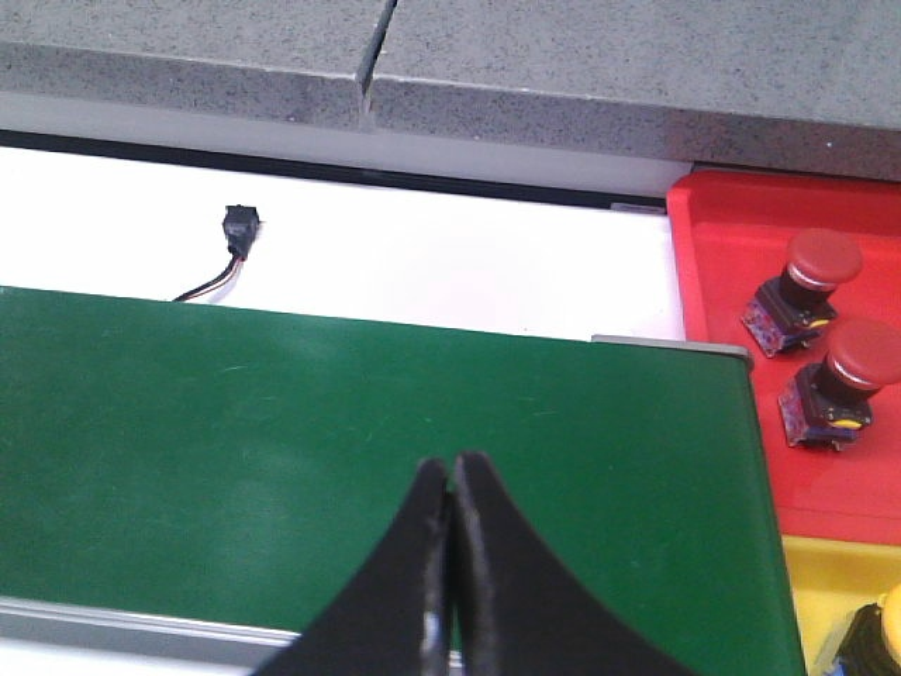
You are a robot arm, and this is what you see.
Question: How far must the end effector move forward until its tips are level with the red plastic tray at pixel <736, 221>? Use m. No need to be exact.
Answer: Looks like 0.38 m.

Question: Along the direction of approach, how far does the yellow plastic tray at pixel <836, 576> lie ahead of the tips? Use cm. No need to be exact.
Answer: It's 17 cm.

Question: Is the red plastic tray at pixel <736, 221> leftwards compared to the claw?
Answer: nope

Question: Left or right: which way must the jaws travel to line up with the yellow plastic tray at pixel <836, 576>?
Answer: For the yellow plastic tray at pixel <836, 576>, it's right.

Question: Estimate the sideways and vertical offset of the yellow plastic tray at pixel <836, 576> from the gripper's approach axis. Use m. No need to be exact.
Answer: To center the yellow plastic tray at pixel <836, 576> on the tool axis, the gripper moves 0.18 m right and 0.16 m down.

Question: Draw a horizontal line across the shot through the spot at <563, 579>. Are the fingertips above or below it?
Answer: The fingertips appear above the spot at <563, 579> in the shot.

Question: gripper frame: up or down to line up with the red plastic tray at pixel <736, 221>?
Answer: To aim directly at the red plastic tray at pixel <736, 221>, the end effector must shift, in its own frame, down.

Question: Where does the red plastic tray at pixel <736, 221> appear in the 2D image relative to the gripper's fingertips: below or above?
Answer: The red plastic tray at pixel <736, 221> appears above the gripper's fingertips in the 2D image.

